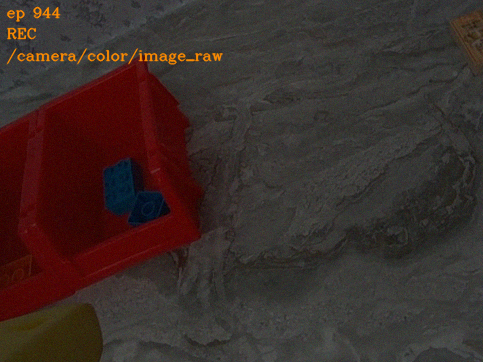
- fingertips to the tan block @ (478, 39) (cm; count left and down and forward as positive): -15.5, -1.8, 29.8
